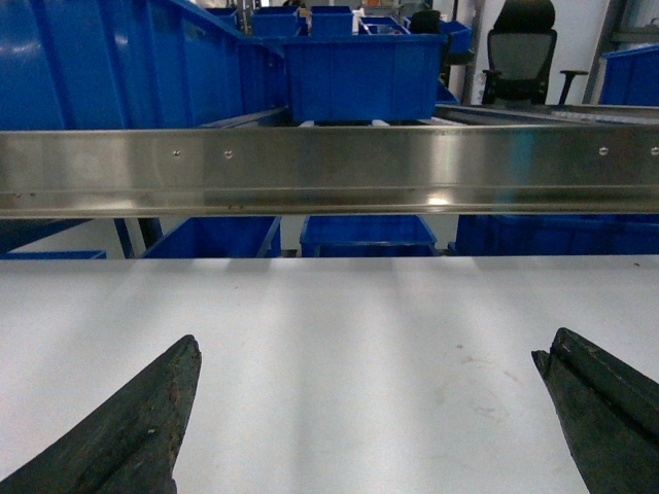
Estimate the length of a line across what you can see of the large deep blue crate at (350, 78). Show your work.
Physical size ≈ 32.8 cm
Opposite edges: (288, 79), (437, 77)
Size in the image = √((437 - 288)² + (79 - 77)²) = 149 px
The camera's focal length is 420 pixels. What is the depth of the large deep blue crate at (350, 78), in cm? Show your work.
Depth = focal length · physical size / size in the image = 420 · 32.8 / 149 = 92.5 cm
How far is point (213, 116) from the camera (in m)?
0.673
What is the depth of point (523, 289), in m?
0.501
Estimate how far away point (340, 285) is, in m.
0.510
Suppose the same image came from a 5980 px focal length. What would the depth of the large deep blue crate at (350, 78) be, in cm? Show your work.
Depth = focal length · physical size / size in the image = 5980 · 32.8 / 149 = 1316.4 cm
